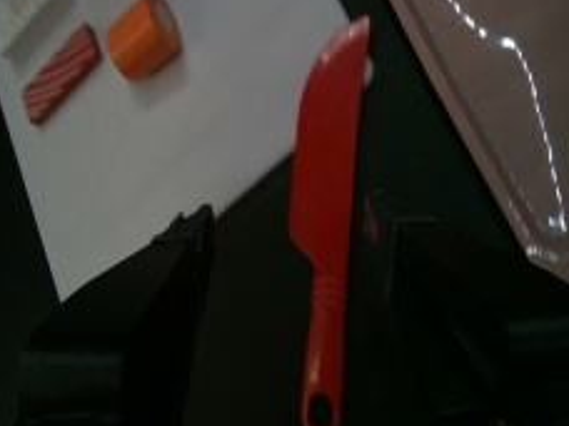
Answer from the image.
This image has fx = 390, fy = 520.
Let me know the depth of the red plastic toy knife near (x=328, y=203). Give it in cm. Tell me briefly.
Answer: 24.7 cm or so.
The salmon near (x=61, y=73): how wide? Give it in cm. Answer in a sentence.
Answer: I'd say 2.9 cm.
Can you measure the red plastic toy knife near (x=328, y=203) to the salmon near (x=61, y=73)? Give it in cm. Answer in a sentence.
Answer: It comes to 23.3 cm.
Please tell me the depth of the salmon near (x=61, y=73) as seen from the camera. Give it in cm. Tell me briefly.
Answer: 32.0 cm, roughly.
